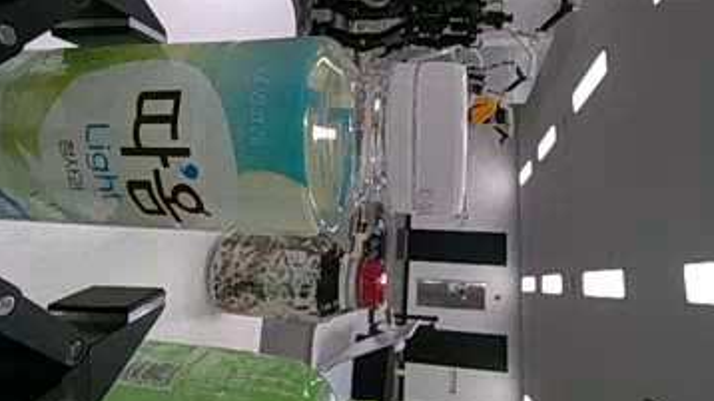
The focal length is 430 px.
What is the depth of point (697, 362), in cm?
298.5
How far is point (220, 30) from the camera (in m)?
0.34
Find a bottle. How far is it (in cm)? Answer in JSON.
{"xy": [194, 136], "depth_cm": 10.1}
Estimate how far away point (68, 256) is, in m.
0.20
